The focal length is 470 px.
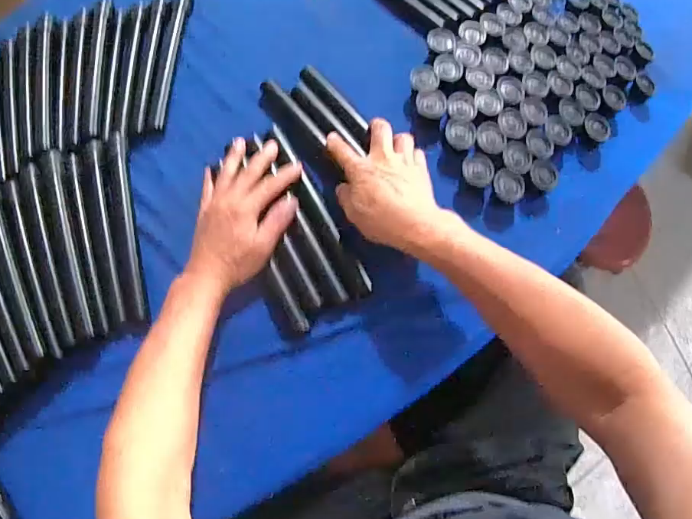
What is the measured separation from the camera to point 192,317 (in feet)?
1.339

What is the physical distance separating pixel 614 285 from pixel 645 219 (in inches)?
10.87

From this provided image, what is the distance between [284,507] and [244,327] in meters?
0.252

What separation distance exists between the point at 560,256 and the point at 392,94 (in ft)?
0.920

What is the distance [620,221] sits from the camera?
2.947ft

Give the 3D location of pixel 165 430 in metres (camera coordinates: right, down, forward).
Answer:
(-0.134, 0.129, 0.318)

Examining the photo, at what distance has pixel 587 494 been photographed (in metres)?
0.554

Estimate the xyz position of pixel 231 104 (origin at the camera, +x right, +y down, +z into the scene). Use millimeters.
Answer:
(-138, -197, 553)

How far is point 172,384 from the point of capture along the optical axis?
349mm

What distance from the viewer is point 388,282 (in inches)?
18.87

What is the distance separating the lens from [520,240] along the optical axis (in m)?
0.498

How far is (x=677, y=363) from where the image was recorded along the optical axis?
104.0 cm

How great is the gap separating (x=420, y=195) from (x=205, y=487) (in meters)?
0.385

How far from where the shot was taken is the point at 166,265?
0.503 meters

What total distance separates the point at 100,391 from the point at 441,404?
41.5 centimetres

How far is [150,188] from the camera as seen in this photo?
528mm

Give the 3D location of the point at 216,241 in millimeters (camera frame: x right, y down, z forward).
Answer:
(-128, -19, 455)
